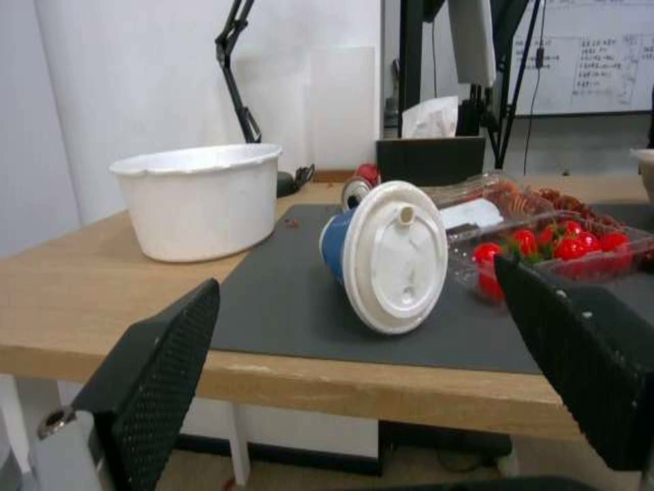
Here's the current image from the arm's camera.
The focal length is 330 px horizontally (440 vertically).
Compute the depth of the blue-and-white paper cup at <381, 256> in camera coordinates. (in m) 0.240 m.
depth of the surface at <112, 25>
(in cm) 85.6 cm or so.
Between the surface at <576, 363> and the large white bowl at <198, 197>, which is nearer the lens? The surface at <576, 363> is nearer.
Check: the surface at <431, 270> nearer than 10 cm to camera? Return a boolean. false
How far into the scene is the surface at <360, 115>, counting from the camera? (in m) Looks like 0.771 m.
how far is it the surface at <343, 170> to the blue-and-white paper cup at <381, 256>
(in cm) Somewhere around 58.8 cm.
